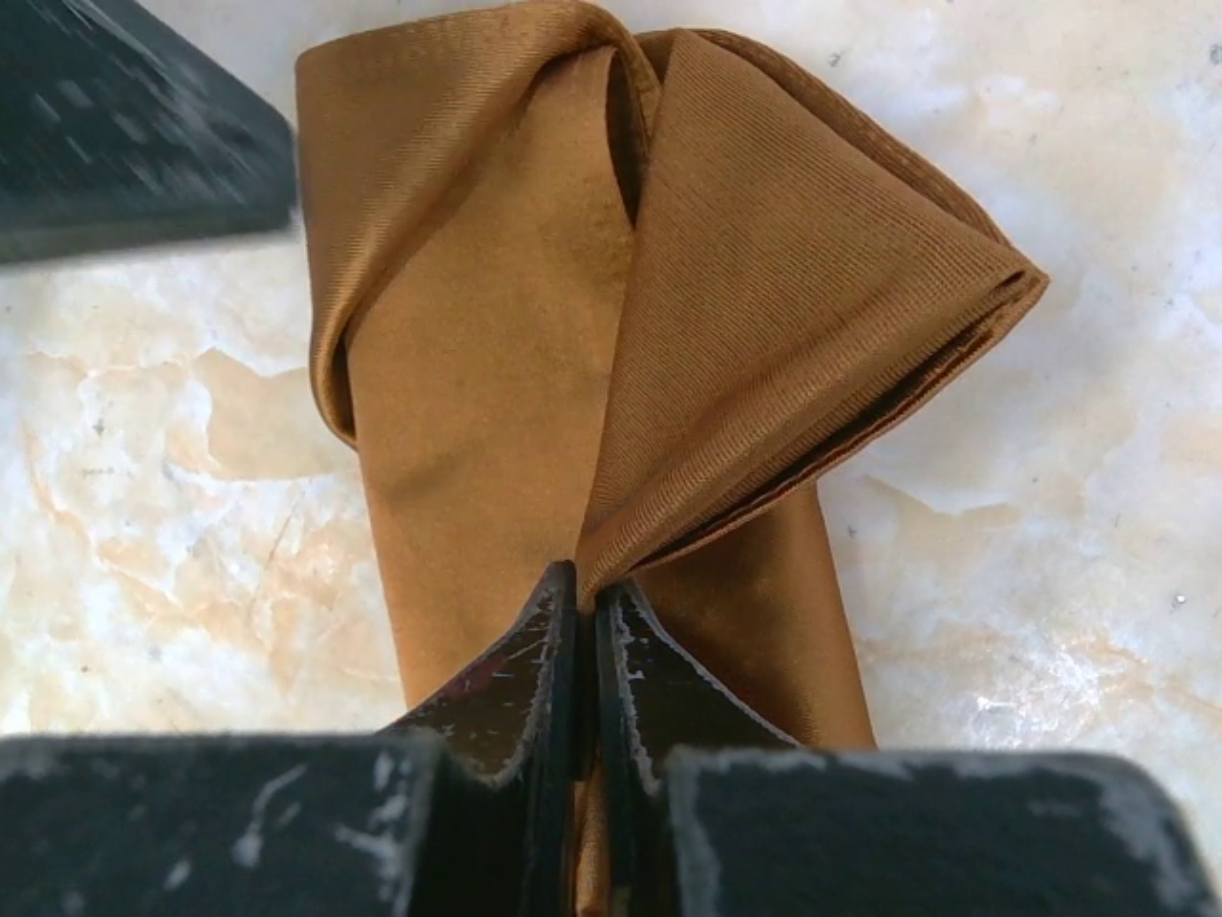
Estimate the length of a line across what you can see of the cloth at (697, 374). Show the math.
Physical span ≈ 11.1 cm
Opposite edges: (314, 331), (925, 400)
Span in the image = √((925 − 314)² + (400 − 331)²) = 615 px
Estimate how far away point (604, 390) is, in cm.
15.6
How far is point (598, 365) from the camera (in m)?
0.16
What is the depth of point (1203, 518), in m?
0.14
